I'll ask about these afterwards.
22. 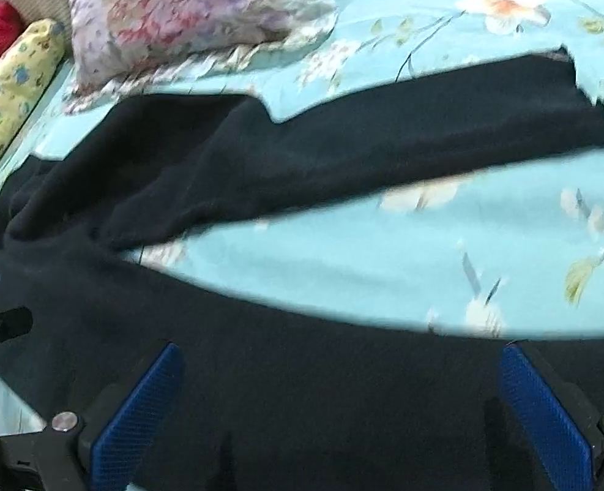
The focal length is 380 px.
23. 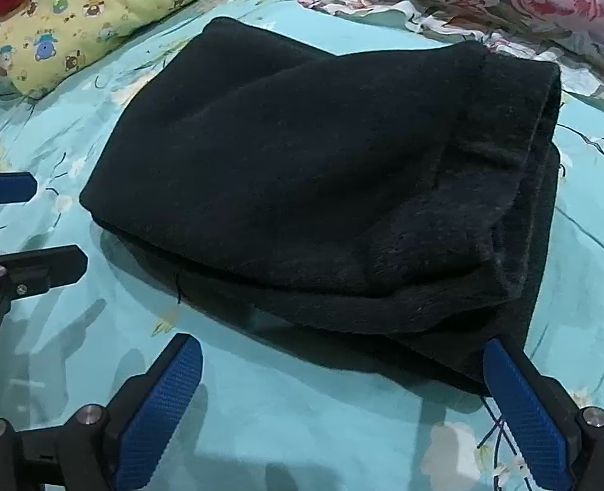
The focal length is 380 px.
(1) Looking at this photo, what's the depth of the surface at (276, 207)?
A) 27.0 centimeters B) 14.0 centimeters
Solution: B
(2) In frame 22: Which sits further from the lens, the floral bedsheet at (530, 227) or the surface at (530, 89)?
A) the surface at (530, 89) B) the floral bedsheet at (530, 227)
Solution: A
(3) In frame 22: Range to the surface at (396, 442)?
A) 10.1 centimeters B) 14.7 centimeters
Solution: B
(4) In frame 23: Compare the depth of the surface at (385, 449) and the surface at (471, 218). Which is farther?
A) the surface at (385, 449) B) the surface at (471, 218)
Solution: A
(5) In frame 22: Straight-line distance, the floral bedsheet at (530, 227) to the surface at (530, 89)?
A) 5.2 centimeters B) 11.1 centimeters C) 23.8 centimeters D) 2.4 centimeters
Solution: B
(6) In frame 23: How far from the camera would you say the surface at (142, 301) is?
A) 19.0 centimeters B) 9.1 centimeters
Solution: A
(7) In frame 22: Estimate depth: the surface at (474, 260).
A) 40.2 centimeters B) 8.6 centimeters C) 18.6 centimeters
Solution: C
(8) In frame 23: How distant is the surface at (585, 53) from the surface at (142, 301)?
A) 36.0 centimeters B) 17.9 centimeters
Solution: A
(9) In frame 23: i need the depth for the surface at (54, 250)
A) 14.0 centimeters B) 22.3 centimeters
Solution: A
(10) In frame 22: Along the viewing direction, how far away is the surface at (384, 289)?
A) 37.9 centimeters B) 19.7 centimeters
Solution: B
